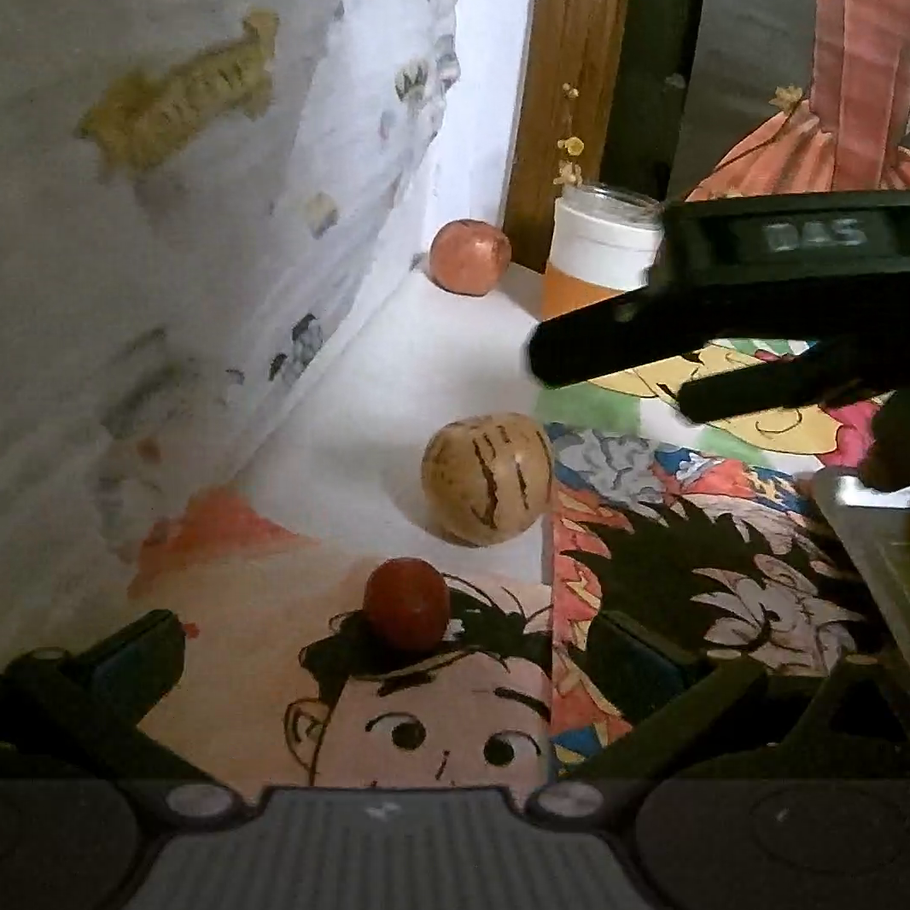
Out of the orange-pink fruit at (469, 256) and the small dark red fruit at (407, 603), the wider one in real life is the orange-pink fruit.
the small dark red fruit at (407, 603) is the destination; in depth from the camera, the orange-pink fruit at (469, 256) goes closer
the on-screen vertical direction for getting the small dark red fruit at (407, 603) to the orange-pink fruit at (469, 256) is up
